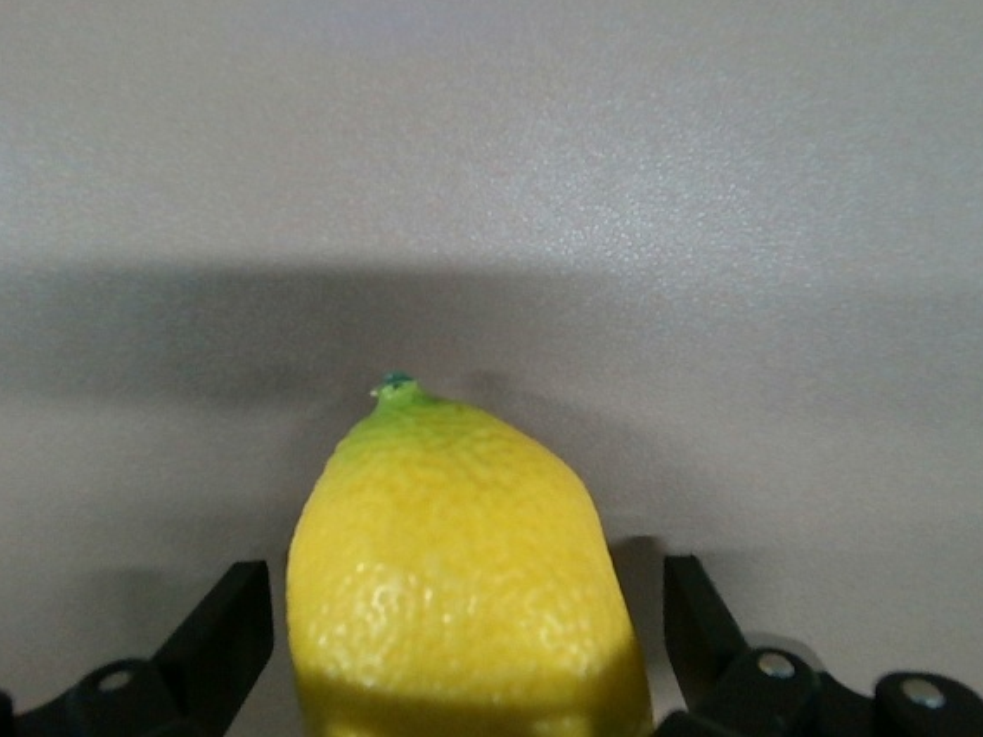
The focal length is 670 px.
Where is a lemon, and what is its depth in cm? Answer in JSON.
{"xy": [457, 602], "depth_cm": 9.6}
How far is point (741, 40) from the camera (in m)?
0.15
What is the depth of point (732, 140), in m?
0.15
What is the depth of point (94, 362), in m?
0.15
